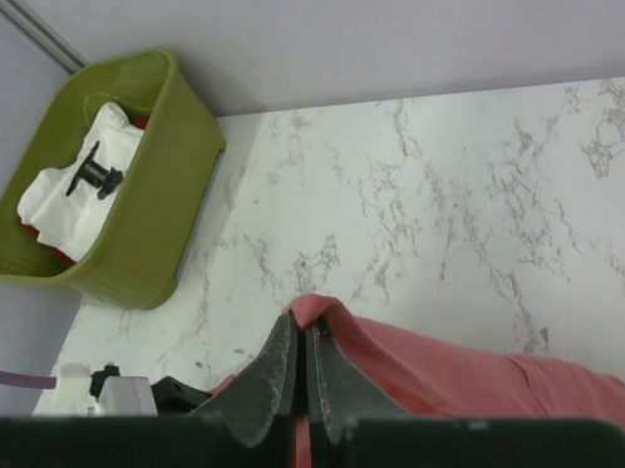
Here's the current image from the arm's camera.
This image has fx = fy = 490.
[request] Does the green bin have a width larger than 18 cm? Answer yes or no.
[reply] yes
[request] The cloth seen at (x=69, y=222) is how far from the camera, in cm? No need to be exact.
[reply] roughly 78 cm
[request] At what distance from the camera does the green bin appear, in cm? No need to be exact.
[reply] roughly 64 cm
